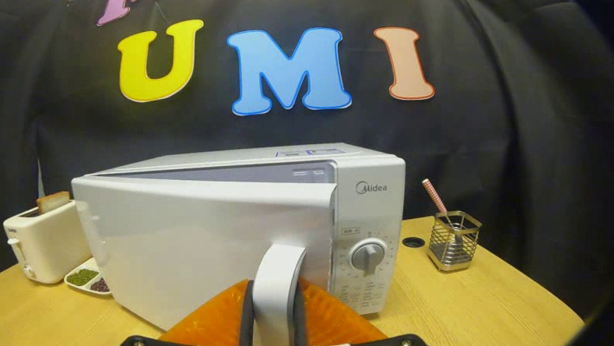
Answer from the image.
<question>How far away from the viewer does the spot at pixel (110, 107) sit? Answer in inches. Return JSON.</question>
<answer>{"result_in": 25.5}</answer>
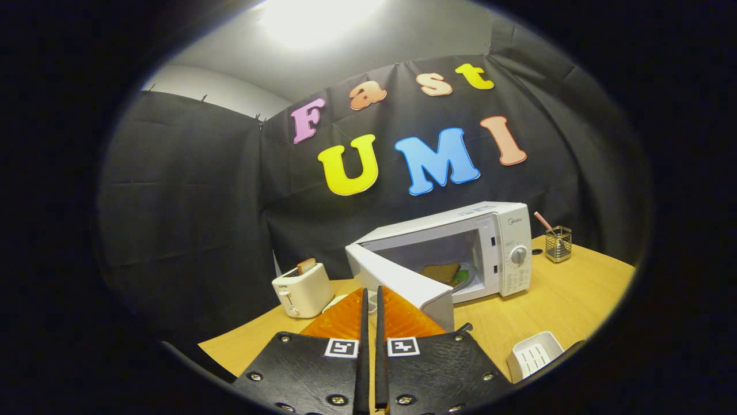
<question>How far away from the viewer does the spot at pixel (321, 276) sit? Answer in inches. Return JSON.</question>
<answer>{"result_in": 25.0}</answer>
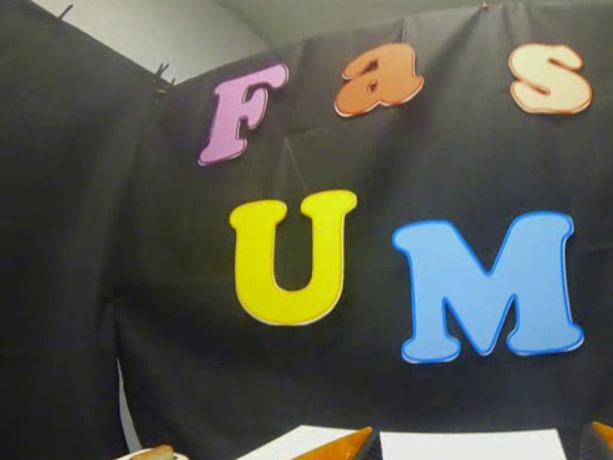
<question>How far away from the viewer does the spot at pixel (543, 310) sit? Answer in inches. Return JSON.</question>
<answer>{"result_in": 23.5}</answer>
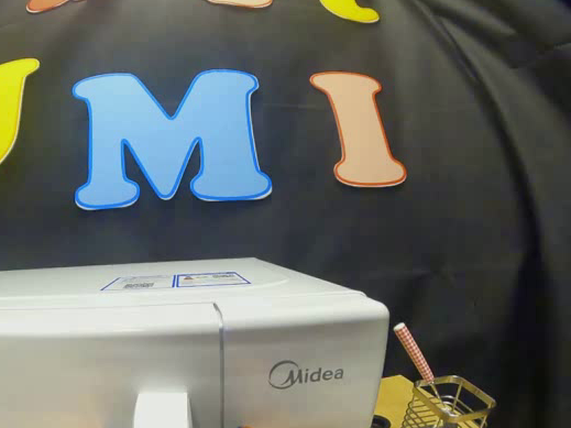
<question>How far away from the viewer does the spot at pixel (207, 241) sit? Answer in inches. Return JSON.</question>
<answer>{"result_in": 22.9}</answer>
